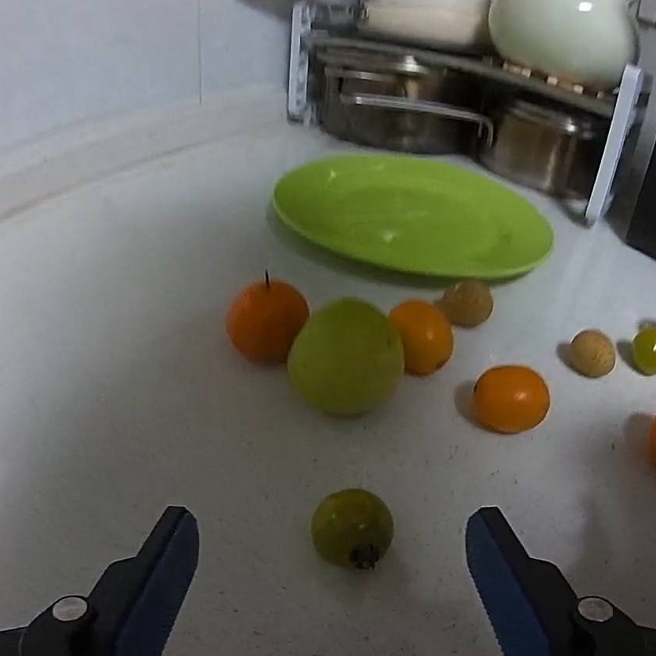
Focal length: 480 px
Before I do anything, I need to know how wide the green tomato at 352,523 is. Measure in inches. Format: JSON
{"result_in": 1.1}

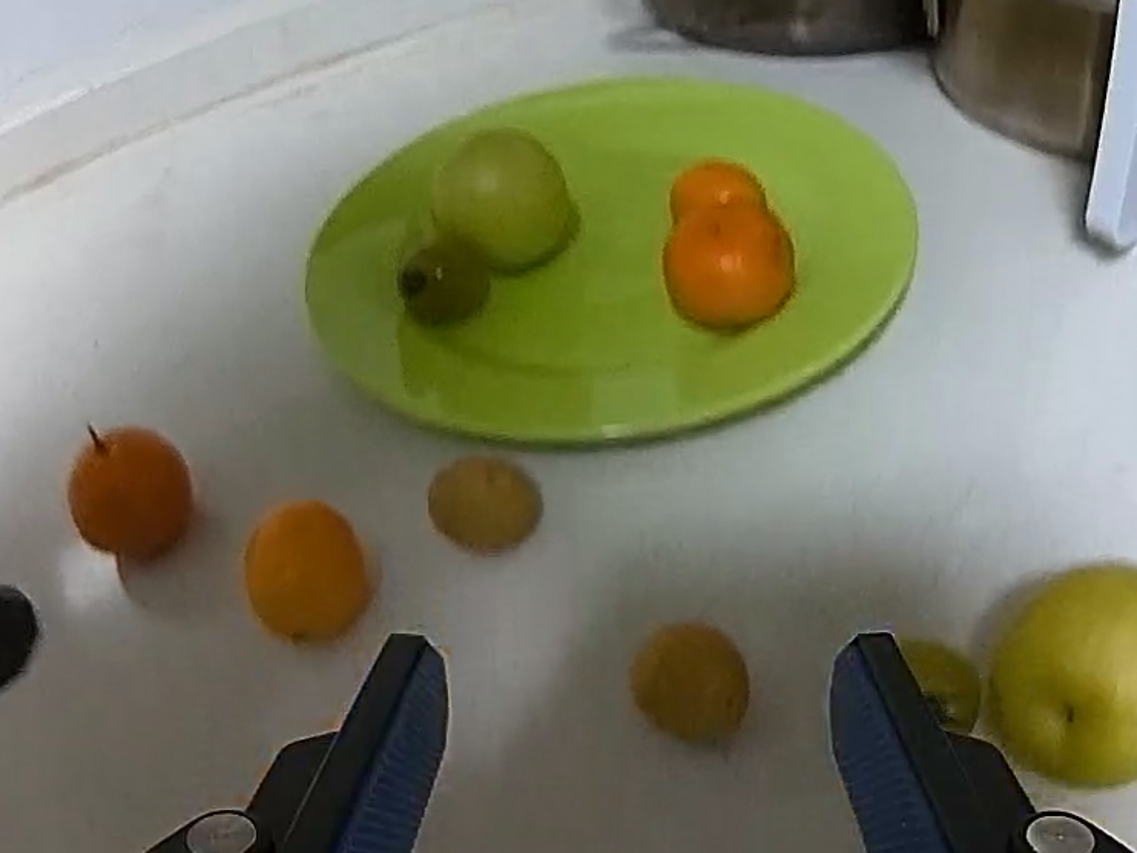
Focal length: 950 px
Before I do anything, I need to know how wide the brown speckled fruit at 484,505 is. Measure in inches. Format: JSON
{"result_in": 1.2}

